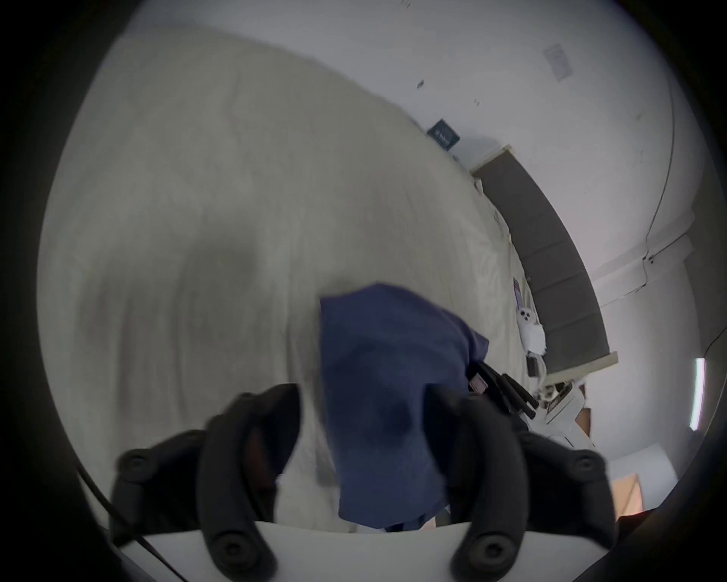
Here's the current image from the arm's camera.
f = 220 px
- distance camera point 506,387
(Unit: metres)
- 0.192m
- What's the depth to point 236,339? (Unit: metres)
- 0.103m
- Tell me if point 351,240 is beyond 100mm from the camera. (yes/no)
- Yes
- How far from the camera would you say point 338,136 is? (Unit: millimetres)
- 248mm
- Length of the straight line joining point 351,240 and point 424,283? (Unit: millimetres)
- 108mm
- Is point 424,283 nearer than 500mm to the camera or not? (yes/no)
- Yes
